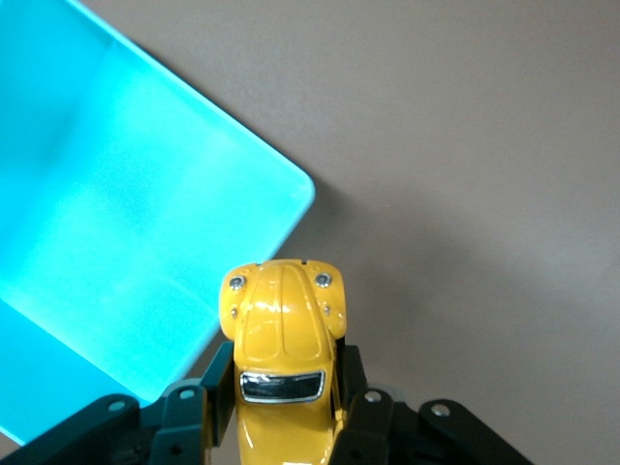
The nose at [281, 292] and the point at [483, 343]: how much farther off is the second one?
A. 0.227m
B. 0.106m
A
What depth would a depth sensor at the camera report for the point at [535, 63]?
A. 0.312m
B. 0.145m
A
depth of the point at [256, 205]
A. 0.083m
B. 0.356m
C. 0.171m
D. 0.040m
B
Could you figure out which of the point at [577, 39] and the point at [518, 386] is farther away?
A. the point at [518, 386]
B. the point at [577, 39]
A
